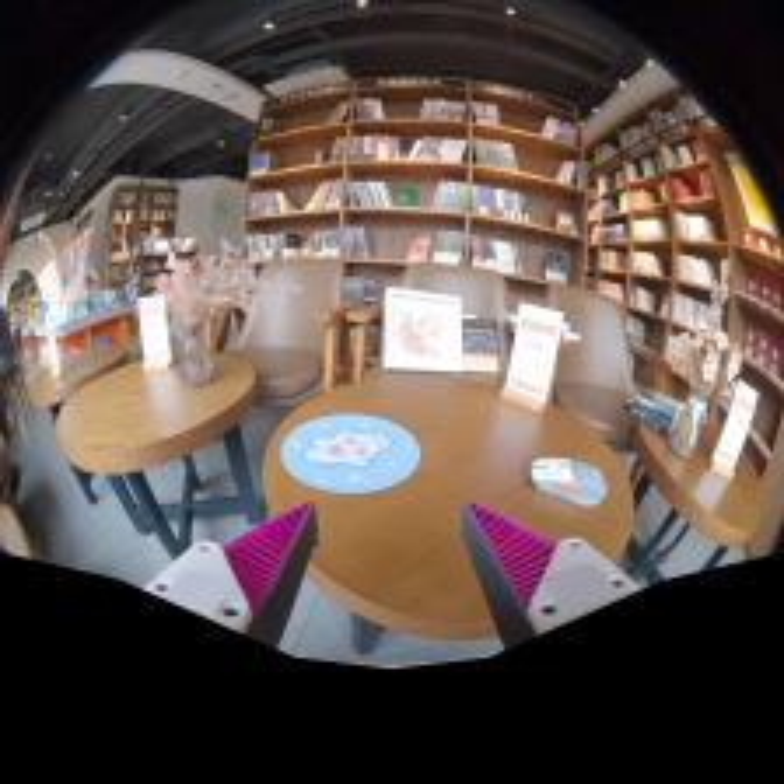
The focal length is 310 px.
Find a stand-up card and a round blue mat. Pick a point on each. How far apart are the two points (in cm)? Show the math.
Stand-up card: pixel (155, 334), depth ≈ 66.1 cm
Round blue mat: pixel (351, 449), depth ≈ 44.7 cm
Offset across the image ≈ 65.8 cm
Depth offset = 66.1 − 44.7 = 21.4 cm
Distance = √(offset across the image² + depth offset²) = √(65.8² + 21.4²) = 69.2 cm
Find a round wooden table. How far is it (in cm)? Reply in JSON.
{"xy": [421, 526], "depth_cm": 31.7}
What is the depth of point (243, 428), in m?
1.50
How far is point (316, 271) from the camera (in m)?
1.28
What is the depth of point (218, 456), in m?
1.18
